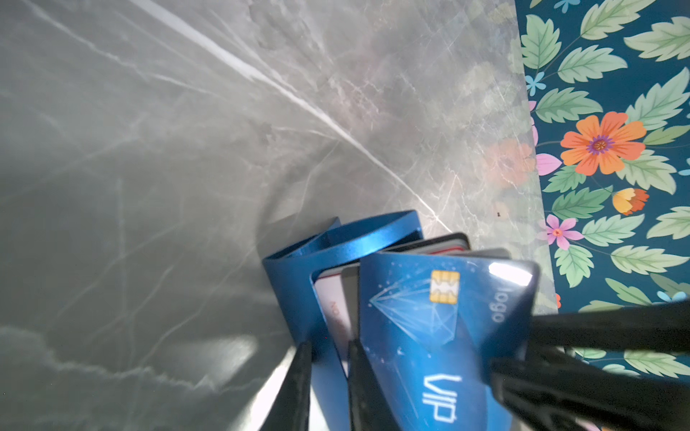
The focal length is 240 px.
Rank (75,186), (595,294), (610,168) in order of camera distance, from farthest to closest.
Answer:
1. (595,294)
2. (610,168)
3. (75,186)

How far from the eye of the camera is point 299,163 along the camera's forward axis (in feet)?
0.352

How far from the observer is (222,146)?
8.8 cm

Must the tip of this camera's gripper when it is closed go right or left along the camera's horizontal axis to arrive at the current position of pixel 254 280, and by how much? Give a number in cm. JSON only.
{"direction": "left", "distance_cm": 2.9}

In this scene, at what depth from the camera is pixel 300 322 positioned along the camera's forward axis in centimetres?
9.1

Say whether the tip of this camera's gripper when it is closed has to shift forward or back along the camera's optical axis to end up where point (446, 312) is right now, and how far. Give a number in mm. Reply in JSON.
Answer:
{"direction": "back", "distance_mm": 20}

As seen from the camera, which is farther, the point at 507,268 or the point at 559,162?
the point at 559,162

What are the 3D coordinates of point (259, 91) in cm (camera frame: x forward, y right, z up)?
(9.8, -3.0, 4.8)

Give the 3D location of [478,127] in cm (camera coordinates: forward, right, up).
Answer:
(23.0, 13.9, 8.1)

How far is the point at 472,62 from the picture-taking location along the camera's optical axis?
0.760 feet

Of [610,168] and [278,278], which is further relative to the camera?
[610,168]

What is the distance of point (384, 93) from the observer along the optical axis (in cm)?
14.7

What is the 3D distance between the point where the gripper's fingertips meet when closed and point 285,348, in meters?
0.019

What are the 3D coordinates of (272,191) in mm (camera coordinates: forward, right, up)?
(99, -25, 10)

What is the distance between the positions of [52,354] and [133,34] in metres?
0.087

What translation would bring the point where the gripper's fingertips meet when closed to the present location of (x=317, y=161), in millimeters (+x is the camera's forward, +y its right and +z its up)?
(19, -6, 75)

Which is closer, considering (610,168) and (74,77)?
(74,77)

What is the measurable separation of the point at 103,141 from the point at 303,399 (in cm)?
8.9

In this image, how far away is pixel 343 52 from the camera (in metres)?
0.128

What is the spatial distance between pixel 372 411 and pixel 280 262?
5.0cm

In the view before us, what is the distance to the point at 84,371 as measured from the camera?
2.52 inches

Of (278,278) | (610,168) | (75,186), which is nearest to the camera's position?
(75,186)

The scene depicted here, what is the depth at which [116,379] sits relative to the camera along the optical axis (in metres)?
0.068

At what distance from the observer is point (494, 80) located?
26.6 cm

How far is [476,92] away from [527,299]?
0.754 feet

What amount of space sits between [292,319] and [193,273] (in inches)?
1.54
